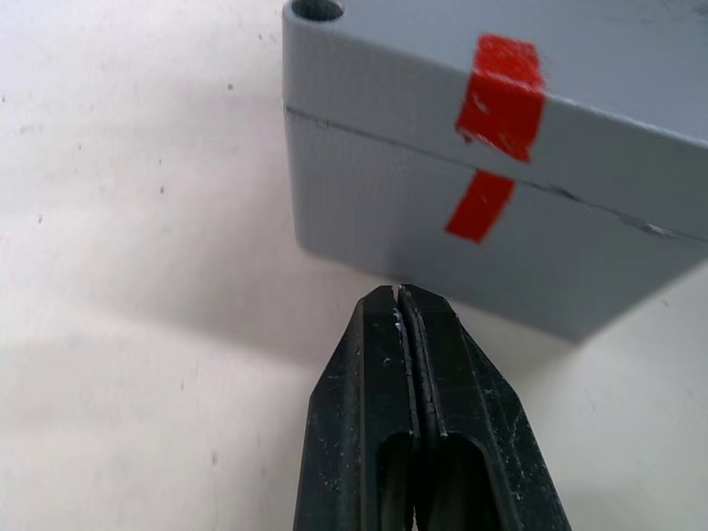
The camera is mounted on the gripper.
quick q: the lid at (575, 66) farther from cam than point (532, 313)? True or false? False
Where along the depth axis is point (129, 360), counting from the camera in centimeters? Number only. 9.0
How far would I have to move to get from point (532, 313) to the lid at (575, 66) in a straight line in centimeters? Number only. 5.3
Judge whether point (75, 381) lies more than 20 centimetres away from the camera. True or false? False
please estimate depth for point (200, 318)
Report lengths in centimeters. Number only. 9.6
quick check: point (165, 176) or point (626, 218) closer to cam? point (626, 218)
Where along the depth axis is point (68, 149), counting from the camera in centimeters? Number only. 11.8
